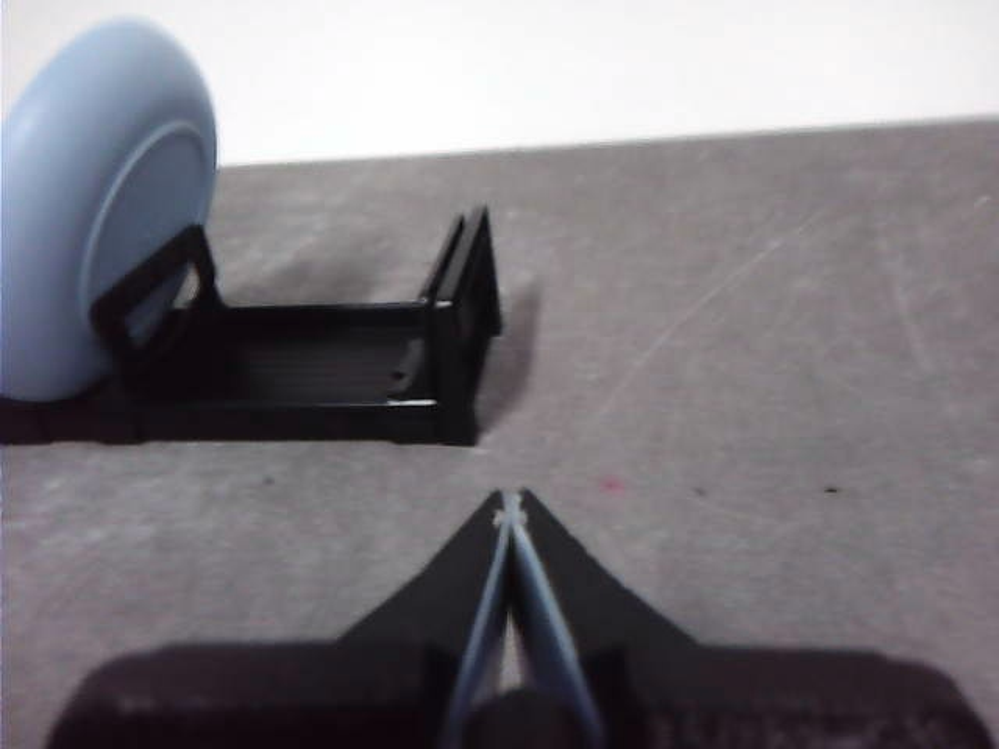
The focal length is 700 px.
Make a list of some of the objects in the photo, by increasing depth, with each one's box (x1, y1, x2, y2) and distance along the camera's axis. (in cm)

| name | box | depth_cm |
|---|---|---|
| light blue plate | [0, 20, 215, 401] | 29.4 |
| black dish rack | [0, 208, 501, 445] | 37.2 |

